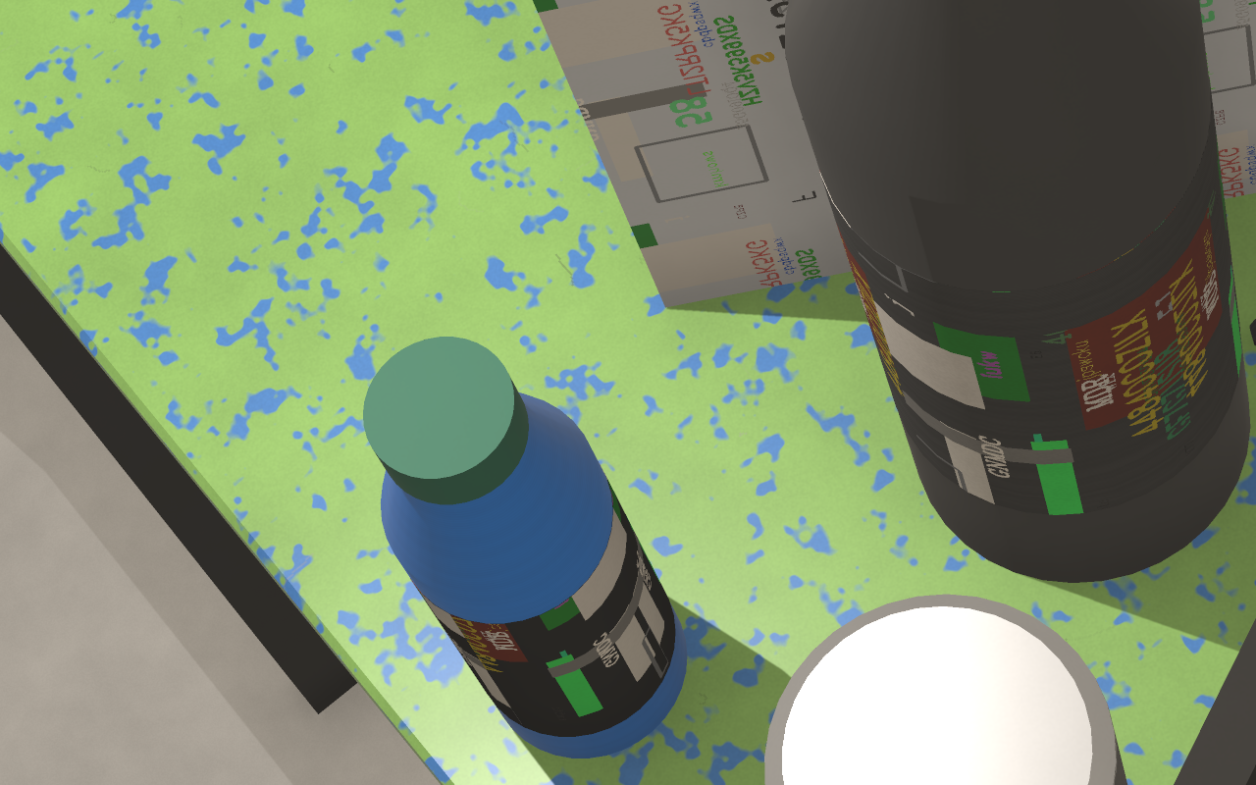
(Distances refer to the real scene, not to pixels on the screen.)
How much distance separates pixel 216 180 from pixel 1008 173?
308 mm

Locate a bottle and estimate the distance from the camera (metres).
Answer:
[522, 550], 0.768 metres

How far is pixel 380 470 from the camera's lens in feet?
2.967

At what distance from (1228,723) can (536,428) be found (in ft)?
0.487

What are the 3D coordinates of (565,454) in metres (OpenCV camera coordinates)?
(-0.012, 0.012, 0.772)

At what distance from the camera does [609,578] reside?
2.621 ft

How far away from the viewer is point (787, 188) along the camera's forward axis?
861 millimetres

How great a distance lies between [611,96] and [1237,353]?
5.65 inches

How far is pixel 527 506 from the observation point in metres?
0.763

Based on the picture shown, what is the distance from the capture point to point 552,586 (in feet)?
2.559

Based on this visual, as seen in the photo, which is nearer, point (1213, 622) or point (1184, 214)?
point (1184, 214)

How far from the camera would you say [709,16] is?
2.595 feet

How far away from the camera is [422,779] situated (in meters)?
1.679

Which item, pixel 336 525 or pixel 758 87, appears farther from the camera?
pixel 336 525

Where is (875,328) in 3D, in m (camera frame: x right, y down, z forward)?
(0.050, -0.013, 0.787)

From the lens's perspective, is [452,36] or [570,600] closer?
[570,600]

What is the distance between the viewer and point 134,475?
1.462 metres

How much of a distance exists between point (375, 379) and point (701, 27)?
0.346 feet
